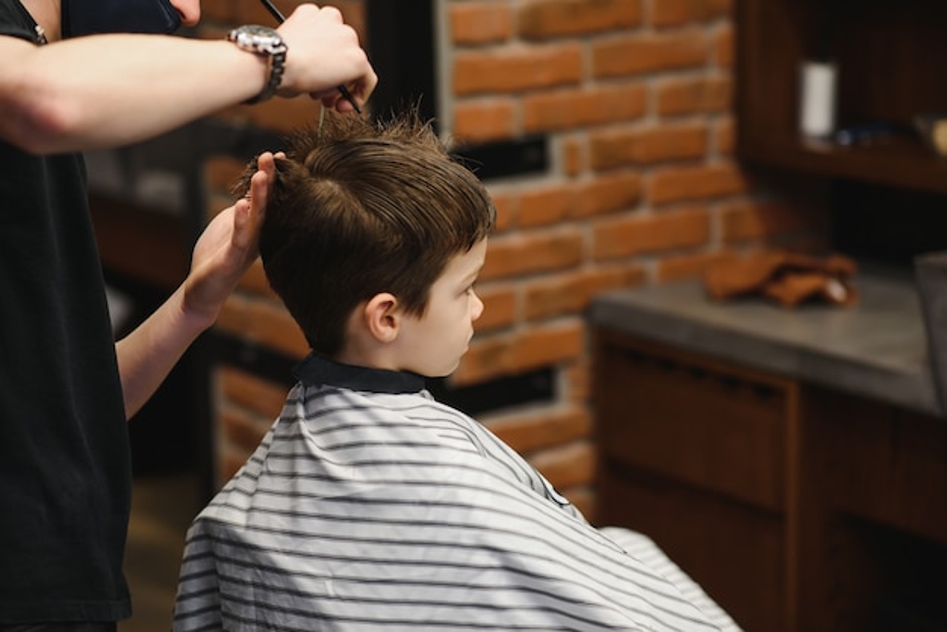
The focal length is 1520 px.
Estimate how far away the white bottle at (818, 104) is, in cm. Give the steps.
Endpoints: (818, 60), (818, 138)
Real span ~ 16.3 cm
Span in pixels = 138 - 60 = 78 px
Depth = focal length * real span / span in pixels = 1520 * 16.3 / 78 = 317.6 cm
